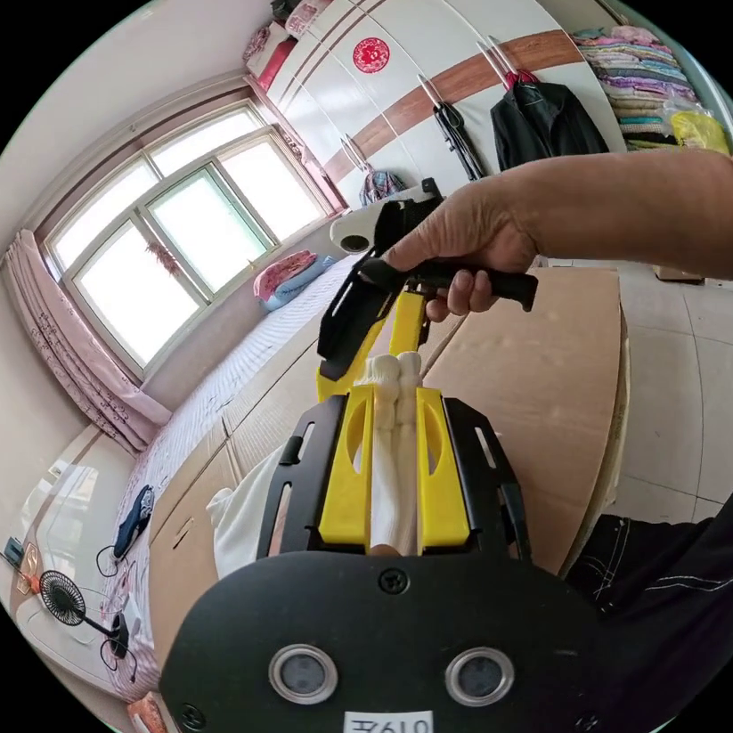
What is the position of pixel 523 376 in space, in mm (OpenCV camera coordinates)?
(255, 12, 360)

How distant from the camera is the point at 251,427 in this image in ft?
2.68

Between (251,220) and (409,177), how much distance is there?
2408 mm

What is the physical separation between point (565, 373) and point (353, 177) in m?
3.69

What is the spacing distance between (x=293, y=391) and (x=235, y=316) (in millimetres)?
2883

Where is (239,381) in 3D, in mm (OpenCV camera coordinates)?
(-878, 91, 1610)

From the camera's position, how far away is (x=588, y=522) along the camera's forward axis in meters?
0.17

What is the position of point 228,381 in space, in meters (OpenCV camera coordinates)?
(-1.099, 0.103, 1.833)

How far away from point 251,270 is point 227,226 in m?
0.89

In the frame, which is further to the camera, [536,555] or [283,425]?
[283,425]

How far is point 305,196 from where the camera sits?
3.66 m

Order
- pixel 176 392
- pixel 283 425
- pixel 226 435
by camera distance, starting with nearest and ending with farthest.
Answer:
pixel 283 425
pixel 226 435
pixel 176 392

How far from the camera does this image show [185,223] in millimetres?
2832

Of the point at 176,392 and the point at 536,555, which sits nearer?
the point at 536,555

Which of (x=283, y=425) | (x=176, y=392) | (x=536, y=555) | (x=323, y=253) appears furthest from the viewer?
(x=323, y=253)

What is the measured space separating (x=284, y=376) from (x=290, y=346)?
0.31 m

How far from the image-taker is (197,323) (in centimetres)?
293.6

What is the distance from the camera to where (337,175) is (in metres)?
3.03

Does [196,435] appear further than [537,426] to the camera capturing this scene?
Yes

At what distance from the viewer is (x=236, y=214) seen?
320.5 cm

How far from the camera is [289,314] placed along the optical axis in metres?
2.17

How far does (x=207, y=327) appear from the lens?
299.4 centimetres

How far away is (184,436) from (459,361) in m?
1.99
